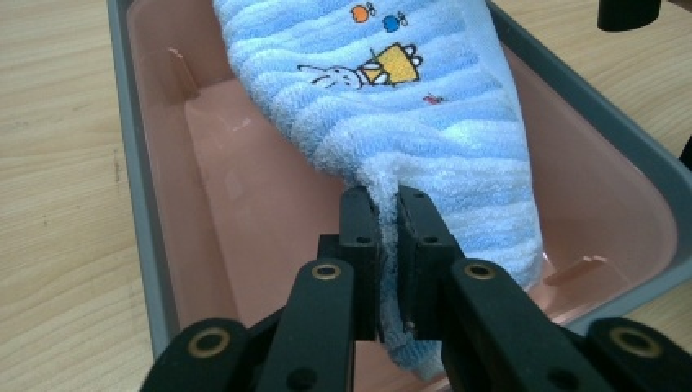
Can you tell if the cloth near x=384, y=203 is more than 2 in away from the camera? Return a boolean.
True
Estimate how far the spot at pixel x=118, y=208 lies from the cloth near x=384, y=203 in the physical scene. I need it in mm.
196
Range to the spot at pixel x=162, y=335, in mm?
98
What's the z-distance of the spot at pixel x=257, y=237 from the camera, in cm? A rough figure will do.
21
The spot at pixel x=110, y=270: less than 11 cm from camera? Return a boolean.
False
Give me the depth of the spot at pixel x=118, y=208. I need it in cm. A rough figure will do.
22
